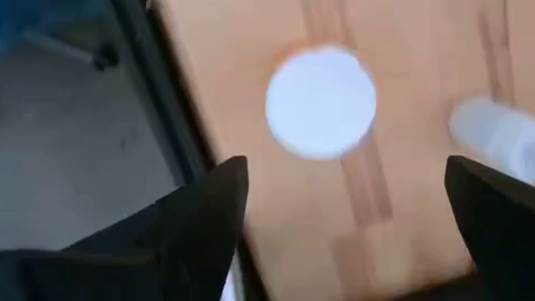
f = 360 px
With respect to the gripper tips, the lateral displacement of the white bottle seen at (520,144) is 84 mm to the right.
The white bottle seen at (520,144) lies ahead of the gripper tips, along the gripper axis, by 60 mm.
